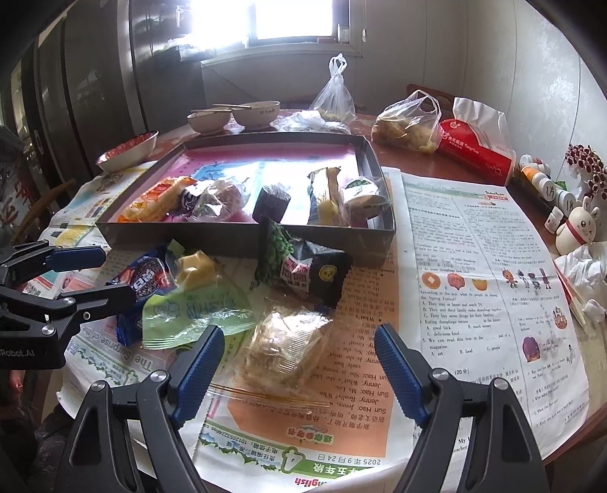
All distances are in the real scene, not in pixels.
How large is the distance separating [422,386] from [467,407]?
22mm

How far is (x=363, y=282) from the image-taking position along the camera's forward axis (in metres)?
0.17

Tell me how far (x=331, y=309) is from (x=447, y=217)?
20.0 cm

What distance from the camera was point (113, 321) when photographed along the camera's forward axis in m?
0.15

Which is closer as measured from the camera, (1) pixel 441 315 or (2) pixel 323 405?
(2) pixel 323 405

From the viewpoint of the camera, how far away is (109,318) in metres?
0.15

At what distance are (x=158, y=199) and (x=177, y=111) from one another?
3.484 ft

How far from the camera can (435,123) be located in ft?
1.09

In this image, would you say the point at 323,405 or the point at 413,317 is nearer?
the point at 323,405

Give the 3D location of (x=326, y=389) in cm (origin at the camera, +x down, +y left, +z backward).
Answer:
(7.3, -1.5, -12.4)

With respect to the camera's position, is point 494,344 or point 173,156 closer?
point 494,344

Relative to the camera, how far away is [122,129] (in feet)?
2.06

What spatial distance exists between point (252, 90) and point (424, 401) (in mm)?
1475

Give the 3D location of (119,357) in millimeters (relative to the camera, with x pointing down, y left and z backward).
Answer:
(71, 139, -128)

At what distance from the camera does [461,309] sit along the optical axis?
0.15 meters

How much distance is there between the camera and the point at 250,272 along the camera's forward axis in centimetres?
18.4

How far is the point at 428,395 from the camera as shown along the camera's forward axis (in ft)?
0.21

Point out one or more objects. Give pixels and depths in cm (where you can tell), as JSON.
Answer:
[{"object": "yellow sweet", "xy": [195, 267], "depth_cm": 14.9}, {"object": "pale green pouch", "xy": [194, 311], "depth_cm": 14.6}, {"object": "clear cracker bag", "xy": [285, 347]}]
